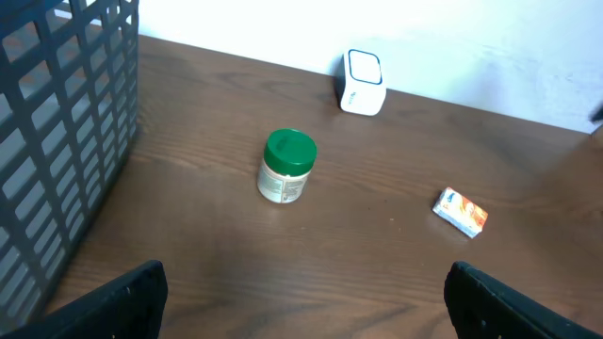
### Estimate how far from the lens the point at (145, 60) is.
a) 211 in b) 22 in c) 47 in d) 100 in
b)

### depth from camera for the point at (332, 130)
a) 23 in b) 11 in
a)

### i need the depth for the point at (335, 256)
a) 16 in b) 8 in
a)

